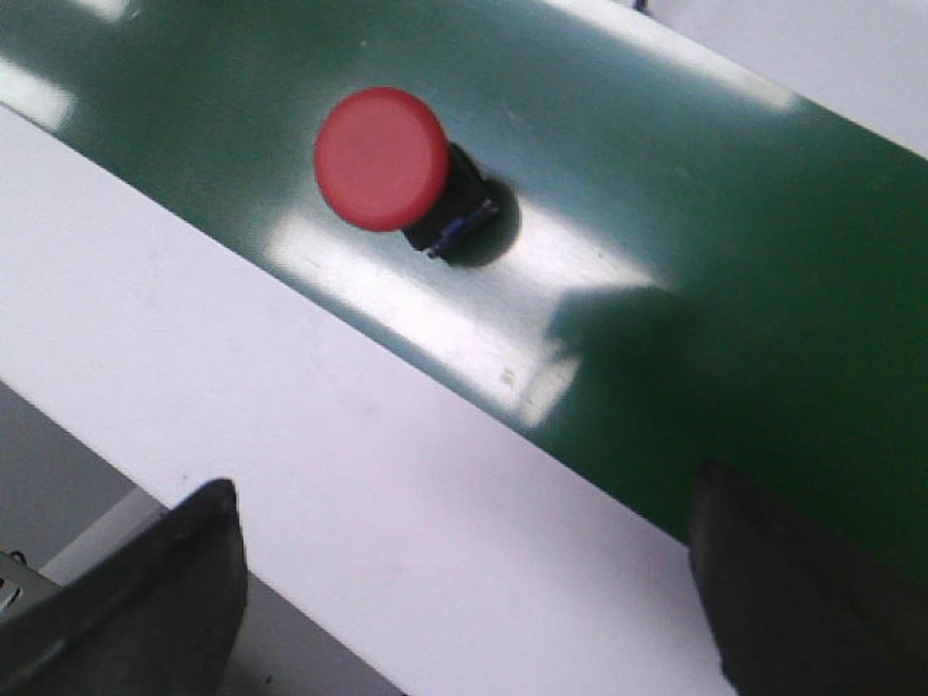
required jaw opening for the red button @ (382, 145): 3.6 centimeters.
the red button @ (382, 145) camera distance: 18.5 centimeters.
